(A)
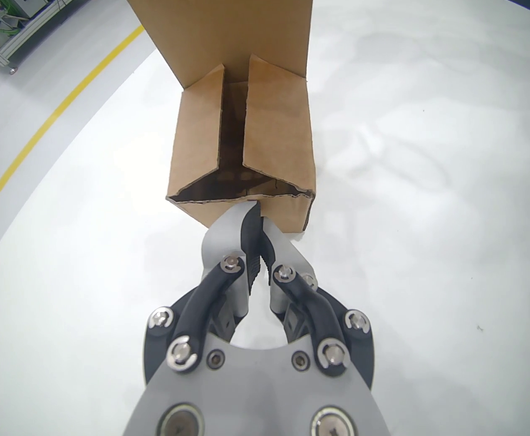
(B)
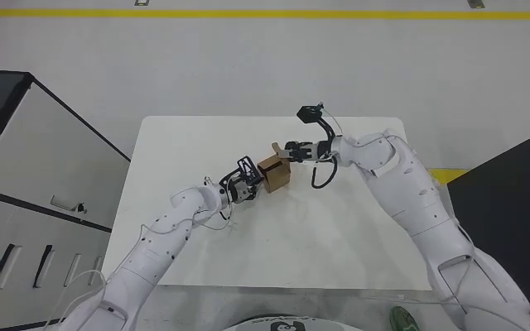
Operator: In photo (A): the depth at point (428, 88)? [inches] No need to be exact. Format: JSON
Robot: {"result_in": 8}
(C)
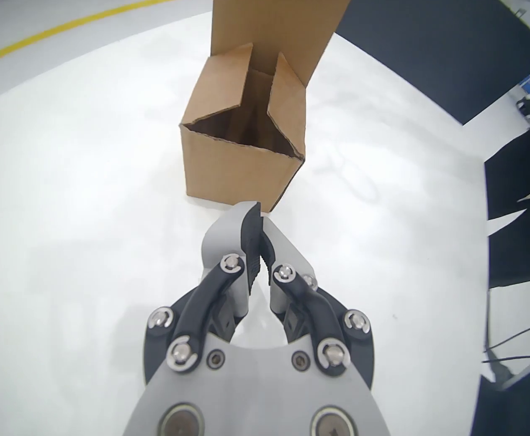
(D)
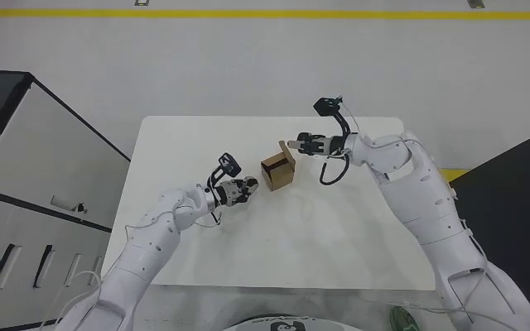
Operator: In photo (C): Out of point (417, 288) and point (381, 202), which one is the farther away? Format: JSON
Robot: {"result": "point (381, 202)"}
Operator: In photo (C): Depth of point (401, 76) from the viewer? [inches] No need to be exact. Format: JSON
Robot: {"result_in": 18}
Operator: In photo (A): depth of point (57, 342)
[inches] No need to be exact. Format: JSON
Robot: {"result_in": 7}
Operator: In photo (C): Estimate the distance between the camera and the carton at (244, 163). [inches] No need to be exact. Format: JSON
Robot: {"result_in": 6}
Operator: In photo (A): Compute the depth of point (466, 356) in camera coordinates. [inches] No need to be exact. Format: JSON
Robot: {"result_in": 5}
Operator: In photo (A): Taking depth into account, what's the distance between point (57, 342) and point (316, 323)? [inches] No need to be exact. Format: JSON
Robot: {"result_in": 10}
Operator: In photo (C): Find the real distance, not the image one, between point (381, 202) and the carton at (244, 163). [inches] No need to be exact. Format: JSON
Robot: {"result_in": 8}
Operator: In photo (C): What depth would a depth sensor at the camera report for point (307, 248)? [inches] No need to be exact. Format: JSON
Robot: {"result_in": 8}
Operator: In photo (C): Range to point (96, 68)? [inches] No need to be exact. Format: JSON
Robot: {"result_in": 9}
